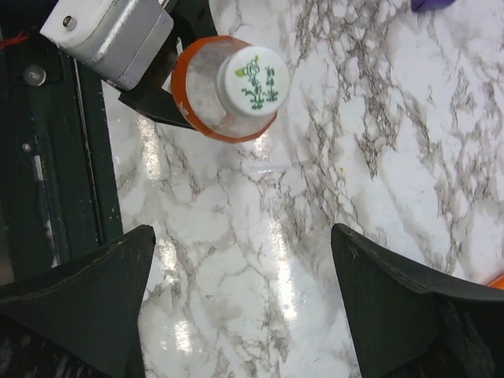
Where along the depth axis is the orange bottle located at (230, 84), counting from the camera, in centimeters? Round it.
Approximately 13 cm.

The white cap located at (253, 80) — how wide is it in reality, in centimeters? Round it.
It measures about 3 cm.

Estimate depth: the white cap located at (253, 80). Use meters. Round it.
That's 0.13 m.

